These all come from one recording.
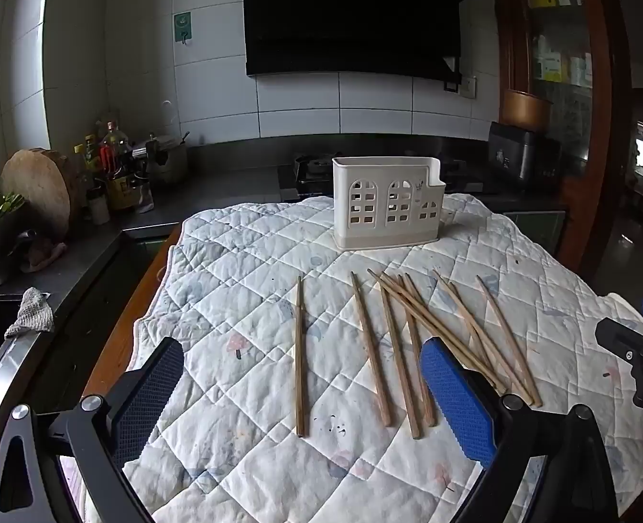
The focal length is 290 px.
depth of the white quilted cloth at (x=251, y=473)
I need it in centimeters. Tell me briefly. It's about 18.7 centimetres away.
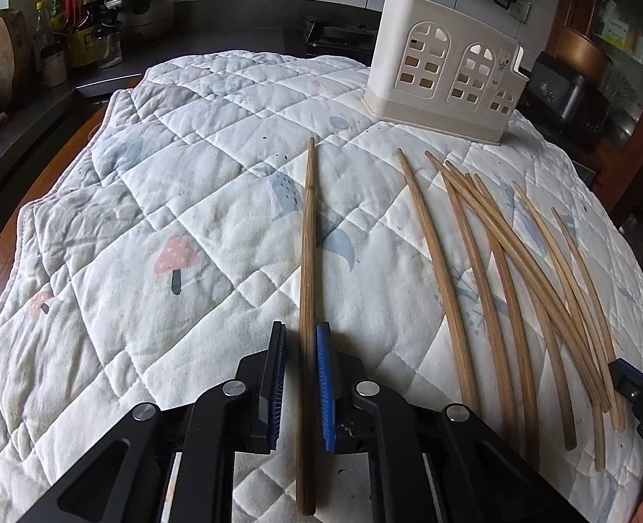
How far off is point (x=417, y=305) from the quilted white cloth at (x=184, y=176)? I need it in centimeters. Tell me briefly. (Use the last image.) Around 17.2 centimetres, point to point.
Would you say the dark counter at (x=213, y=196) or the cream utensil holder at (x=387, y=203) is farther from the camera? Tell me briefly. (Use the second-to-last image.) the dark counter
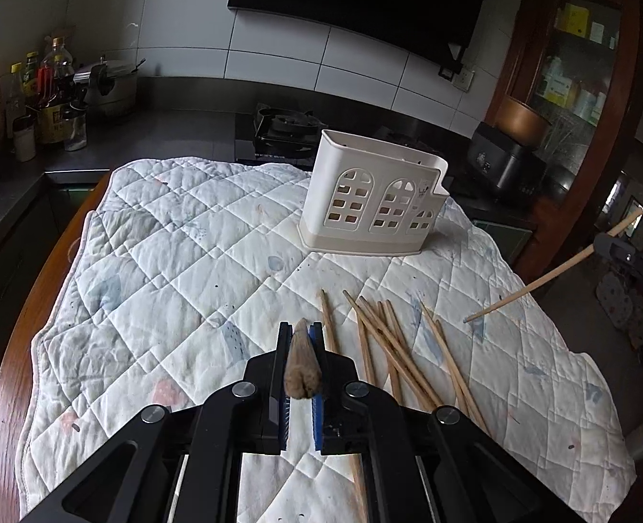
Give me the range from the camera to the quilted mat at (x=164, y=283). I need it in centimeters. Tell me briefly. About 28.0 centimetres from the camera.
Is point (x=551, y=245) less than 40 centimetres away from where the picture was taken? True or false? false
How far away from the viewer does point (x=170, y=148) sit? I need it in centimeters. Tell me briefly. Roughly 58.0 centimetres from the viewpoint.
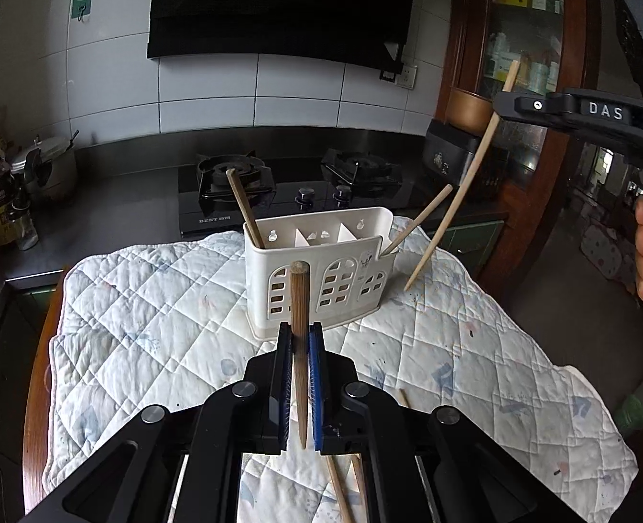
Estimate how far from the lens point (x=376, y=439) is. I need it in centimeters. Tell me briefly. Its depth is about 6.1 centimetres.
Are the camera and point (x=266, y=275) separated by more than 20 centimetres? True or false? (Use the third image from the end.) false
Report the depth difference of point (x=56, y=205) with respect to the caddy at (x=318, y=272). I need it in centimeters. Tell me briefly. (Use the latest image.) 26.5 centimetres farther.
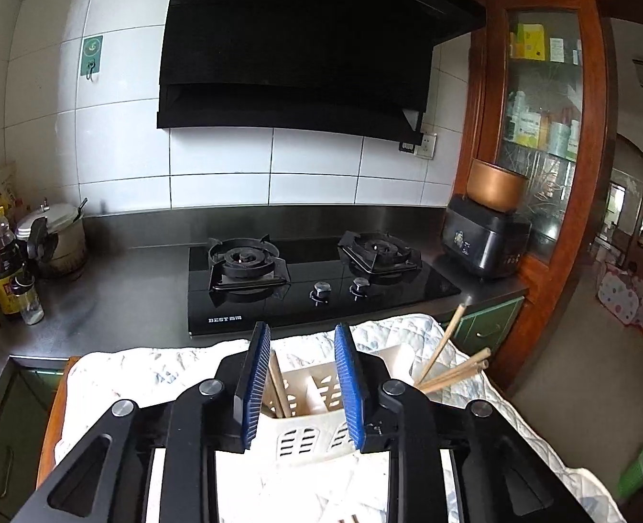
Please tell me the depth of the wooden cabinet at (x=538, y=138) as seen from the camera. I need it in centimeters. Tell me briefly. Looks like 86.6 centimetres.
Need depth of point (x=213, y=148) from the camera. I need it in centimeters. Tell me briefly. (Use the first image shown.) It's roughly 107.3 centimetres from the lens.
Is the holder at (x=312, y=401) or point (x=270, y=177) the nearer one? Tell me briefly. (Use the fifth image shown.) It looks like the holder at (x=312, y=401) is nearer.
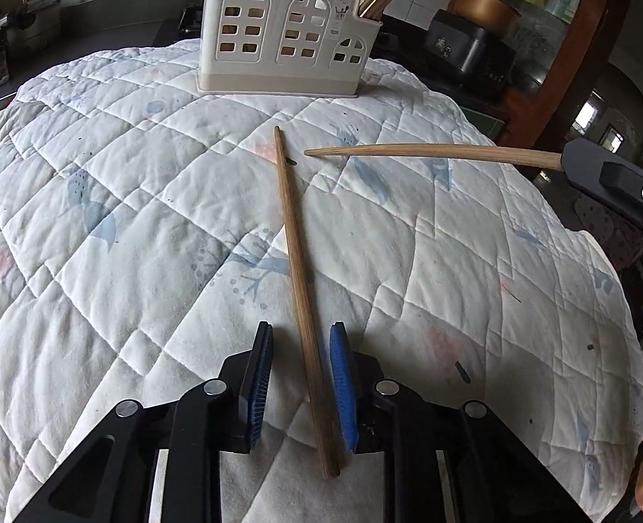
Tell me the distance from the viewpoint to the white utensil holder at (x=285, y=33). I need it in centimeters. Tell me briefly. Roughly 22.6 centimetres from the viewpoint.
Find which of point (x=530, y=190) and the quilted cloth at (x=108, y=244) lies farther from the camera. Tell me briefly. Point (x=530, y=190) is the farther one.
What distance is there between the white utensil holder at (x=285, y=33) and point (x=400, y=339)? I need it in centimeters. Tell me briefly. My estimate is 28.6 centimetres.
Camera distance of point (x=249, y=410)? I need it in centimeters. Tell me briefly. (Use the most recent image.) It's 7.1 centimetres away.
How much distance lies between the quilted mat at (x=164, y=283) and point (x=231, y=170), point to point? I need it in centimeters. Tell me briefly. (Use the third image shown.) 29.5 centimetres or so.
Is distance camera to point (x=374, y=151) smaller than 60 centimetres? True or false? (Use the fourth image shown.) false
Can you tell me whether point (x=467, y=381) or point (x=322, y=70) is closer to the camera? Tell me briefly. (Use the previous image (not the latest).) Point (x=467, y=381) is in front.
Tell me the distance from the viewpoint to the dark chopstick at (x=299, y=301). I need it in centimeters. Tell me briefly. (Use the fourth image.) I'd say 11.6 centimetres.
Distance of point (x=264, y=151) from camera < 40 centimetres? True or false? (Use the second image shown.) true
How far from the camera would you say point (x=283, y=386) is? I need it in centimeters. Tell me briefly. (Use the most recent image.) I'd estimate 11.6 centimetres.
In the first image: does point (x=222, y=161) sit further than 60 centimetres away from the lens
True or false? true
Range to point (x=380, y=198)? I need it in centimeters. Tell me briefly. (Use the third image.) Approximately 35.1 centimetres.
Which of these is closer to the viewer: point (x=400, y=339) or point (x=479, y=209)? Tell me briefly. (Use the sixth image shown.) That's point (x=400, y=339).
